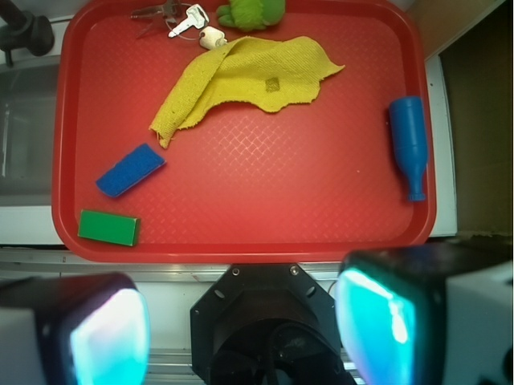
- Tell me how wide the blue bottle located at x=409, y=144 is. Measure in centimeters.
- 3.7 cm.
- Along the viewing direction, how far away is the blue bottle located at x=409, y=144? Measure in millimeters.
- 293 mm.
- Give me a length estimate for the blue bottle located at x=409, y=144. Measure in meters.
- 0.121 m.
